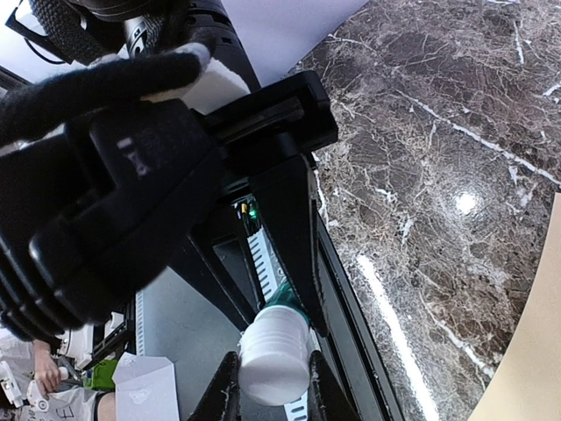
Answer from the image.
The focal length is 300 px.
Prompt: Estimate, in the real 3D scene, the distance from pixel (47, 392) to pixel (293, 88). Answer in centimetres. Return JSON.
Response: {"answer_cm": 100.3}

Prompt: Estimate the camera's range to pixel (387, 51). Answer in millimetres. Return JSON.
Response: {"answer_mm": 397}

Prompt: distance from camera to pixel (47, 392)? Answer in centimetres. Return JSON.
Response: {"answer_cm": 59.3}

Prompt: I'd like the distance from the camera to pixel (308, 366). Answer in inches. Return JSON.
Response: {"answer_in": 3.3}

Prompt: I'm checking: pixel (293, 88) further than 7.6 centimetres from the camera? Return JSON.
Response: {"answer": true}

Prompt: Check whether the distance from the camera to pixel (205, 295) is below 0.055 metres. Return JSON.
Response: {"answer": false}

